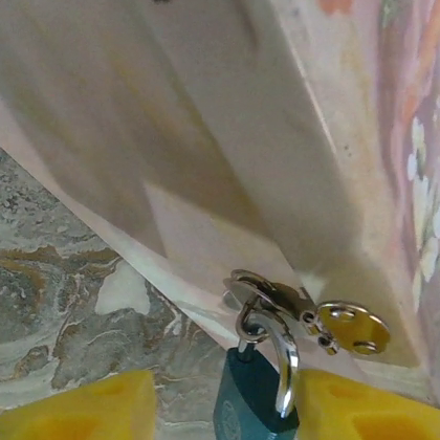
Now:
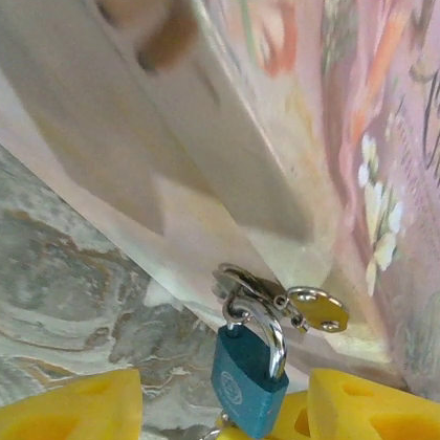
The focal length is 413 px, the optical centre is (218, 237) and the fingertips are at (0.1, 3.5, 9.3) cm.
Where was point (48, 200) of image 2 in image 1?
out of view
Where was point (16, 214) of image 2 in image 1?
out of view
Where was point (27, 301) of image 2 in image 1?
out of view
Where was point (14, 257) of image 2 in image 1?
out of view
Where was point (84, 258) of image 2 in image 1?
[3, 261]
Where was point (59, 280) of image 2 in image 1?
out of view
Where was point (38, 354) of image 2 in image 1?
out of view
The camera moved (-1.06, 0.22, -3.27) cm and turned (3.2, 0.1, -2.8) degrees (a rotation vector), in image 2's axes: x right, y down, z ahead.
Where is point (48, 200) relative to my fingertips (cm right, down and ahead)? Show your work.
Same point in image 1: out of view, so can't triangulate
Estimated depth ~ 12.4 cm
Right of the camera = (x - centre x) * depth / focal length = (48 - 218) * 12.4 / 413 = -5.1 cm
Down from the camera = (y - centre y) * depth / focal length = (200 - 237) * 12.4 / 413 = -1.1 cm
From the fingertips = (right, down, depth) - fingertips = (-5.1, -1.1, 12.4) - (0.1, 3.5, 9.3) = (-5.2, -4.6, 3.1) cm
Is that point where the fingertips would close? no
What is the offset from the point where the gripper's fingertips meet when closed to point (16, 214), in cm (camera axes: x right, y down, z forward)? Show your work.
Same point in image 1: out of view, so can't triangulate
Estimated depth ~ 11.7 cm
Right of the camera = (x - centre x) * depth / focal length = (16 - 218) * 11.7 / 413 = -5.7 cm
Down from the camera = (y - centre y) * depth / focal length = (214 - 237) * 11.7 / 413 = -0.7 cm
From the fingertips = (right, down, depth) - fingertips = (-5.7, -0.7, 11.7) - (0.1, 3.5, 9.3) = (-5.8, -4.2, 2.4) cm
Is that point where the fingertips would close? no
